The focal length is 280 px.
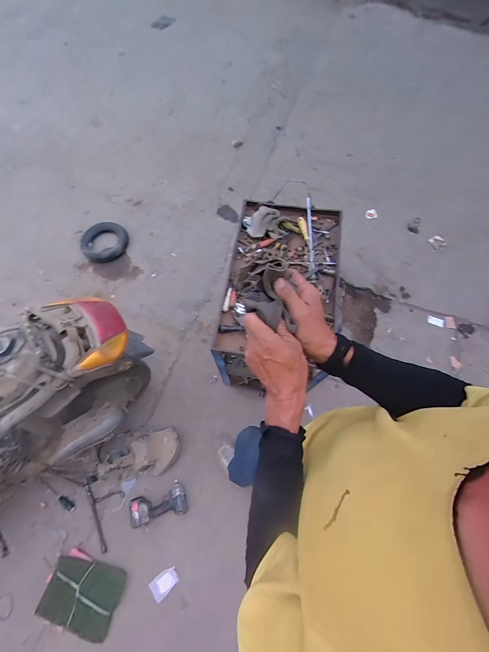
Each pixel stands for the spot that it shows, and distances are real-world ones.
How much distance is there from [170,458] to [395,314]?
1.48m

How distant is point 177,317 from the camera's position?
5.317 ft

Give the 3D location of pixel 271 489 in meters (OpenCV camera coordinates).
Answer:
(0.036, 0.220, 0.377)

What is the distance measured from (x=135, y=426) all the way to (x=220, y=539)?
2.116 feet

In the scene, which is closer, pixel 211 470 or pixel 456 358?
pixel 211 470

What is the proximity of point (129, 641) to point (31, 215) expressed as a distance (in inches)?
90.66

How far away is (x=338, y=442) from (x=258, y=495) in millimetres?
140

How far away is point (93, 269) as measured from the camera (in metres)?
1.78

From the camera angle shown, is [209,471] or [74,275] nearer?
[209,471]

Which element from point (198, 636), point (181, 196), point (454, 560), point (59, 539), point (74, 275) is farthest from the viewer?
point (181, 196)

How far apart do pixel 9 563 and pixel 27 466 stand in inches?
19.54

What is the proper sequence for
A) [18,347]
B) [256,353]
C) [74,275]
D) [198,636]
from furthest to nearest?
[74,275] → [198,636] → [18,347] → [256,353]

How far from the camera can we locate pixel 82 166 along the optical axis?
1.93 metres

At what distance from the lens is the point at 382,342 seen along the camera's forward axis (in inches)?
64.18

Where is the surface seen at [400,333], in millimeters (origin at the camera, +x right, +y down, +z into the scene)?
(905, 41, 1613)

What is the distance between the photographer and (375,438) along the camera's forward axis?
357mm

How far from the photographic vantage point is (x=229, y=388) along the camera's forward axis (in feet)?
4.99

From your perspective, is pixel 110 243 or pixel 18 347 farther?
pixel 110 243

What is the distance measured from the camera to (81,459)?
46.44 inches

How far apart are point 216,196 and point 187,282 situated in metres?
0.72

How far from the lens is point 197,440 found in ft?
4.57

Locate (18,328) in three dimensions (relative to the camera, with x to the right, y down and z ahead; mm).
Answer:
(-664, 7, 823)

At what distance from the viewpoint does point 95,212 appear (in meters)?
1.94
